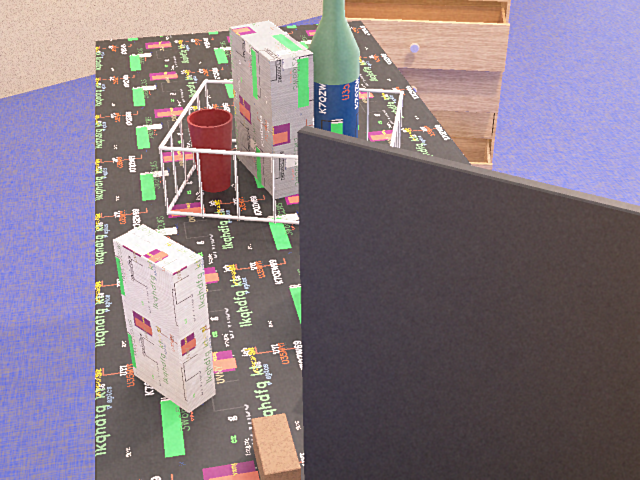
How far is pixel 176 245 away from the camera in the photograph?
0.850 metres

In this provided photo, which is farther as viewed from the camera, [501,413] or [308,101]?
[308,101]

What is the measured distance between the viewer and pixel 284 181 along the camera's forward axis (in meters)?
1.264

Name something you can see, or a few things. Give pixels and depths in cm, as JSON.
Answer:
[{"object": "box", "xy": [270, 101], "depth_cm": 119.2}]

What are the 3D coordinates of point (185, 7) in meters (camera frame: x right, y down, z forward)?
(-0.658, -1.137, 4.282)

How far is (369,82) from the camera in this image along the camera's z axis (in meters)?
1.636

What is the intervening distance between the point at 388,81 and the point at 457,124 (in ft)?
4.072

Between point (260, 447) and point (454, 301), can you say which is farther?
point (260, 447)

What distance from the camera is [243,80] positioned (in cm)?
126.9

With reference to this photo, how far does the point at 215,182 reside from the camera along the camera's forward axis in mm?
1281

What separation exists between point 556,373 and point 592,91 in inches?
146.48

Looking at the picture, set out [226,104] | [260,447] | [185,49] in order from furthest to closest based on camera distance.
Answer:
1. [185,49]
2. [226,104]
3. [260,447]

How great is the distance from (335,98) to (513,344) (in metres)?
0.837

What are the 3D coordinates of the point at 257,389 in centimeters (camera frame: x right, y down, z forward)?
(-6.7, 16.0, 93.6)

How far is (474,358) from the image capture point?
0.484m

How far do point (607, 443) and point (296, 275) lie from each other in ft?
2.212

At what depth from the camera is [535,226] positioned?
425mm

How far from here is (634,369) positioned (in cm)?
43.6
